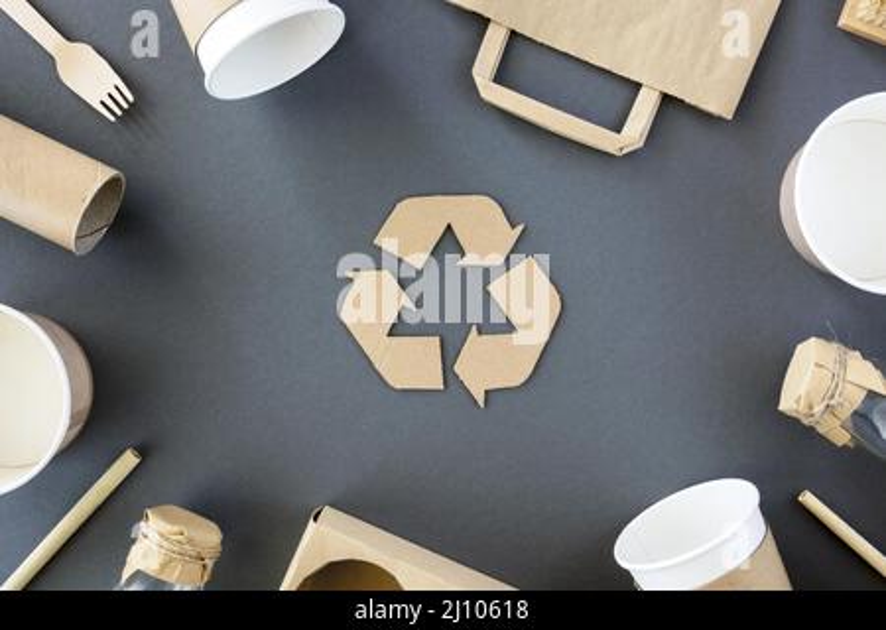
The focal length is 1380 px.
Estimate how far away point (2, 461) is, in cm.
80.4
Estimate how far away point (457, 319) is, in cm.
83.3
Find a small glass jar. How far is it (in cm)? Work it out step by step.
Pixel: (172, 552)
Opposite edges: (117, 587), (217, 528)
Span in the image = sqrt((217 - 117)**2 + (587 - 528)**2) = 116 px
Actual span ~ 6.4 cm
Depth = focal length * actual span / span in the image = 1380 * 6.4 / 116 = 76.1 cm
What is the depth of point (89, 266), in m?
0.829
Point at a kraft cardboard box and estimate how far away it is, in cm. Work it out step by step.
Pixel: (373, 562)
Opposite edges: (298, 548), (512, 589)
Span in the image = sqrt((512 - 298)**2 + (589 - 548)**2) = 218 px
Actual span ~ 11.9 cm
Depth = focal length * actual span / span in the image = 1380 * 11.9 / 218 = 75.3 cm
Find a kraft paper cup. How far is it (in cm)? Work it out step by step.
Pixel: (703, 542)
Opposite edges: (617, 544), (774, 540)
Span in the image = sqrt((774 - 617)**2 + (544 - 540)**2) = 157 px
Actual span ~ 8.7 cm
Depth = focal length * actual span / span in the image = 1380 * 8.7 / 157 = 76.5 cm
